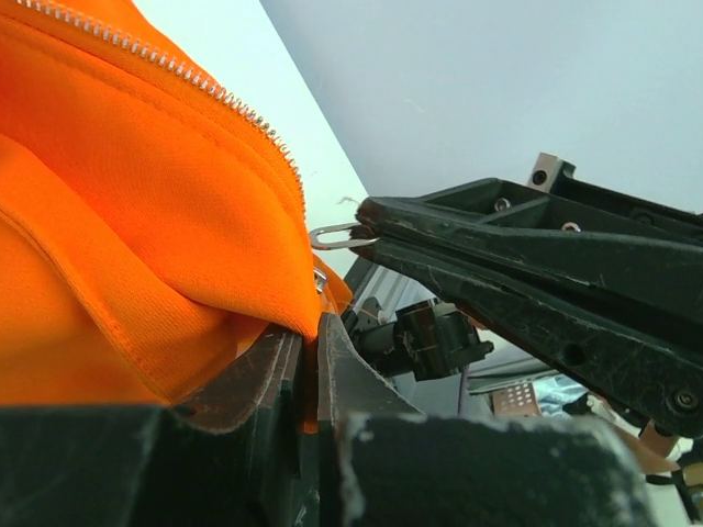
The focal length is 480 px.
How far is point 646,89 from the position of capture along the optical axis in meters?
0.639

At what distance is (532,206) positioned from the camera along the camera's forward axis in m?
0.181

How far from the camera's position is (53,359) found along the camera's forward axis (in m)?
0.128

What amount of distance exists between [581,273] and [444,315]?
0.342 meters

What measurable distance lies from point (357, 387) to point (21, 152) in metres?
0.115

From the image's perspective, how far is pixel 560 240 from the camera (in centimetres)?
15.1

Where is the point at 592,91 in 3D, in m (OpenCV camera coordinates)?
(0.324, -0.232, 0.656)

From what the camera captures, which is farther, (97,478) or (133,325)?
(133,325)

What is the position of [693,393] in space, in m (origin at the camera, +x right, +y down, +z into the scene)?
(0.102, 0.039, 0.146)

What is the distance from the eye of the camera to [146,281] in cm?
12.2

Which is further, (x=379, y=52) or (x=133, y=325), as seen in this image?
(x=379, y=52)

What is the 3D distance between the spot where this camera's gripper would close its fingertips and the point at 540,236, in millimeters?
76

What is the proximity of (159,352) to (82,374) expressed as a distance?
0.028m

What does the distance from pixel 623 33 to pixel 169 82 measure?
68.1 cm

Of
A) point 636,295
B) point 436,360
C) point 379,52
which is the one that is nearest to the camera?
point 636,295

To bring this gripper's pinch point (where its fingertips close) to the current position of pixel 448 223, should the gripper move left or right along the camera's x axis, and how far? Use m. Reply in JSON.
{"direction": "right", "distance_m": 0.043}

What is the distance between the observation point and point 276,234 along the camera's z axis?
128 mm

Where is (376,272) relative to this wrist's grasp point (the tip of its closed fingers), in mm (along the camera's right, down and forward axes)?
(47, -4, 554)

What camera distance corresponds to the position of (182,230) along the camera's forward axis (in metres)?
0.126

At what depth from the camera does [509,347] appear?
2.685ft

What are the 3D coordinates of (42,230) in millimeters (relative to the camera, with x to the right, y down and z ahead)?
(-82, -9, 122)

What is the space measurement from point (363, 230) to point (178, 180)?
0.062 metres

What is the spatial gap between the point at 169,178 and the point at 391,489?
113mm

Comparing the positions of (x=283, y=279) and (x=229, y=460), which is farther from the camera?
(x=283, y=279)

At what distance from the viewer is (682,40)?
606 mm

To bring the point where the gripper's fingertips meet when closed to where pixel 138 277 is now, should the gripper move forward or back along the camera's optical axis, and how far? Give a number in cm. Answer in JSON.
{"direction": "back", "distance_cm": 2.6}

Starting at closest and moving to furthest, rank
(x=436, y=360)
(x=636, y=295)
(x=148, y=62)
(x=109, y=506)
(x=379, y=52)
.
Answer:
1. (x=109, y=506)
2. (x=148, y=62)
3. (x=636, y=295)
4. (x=436, y=360)
5. (x=379, y=52)
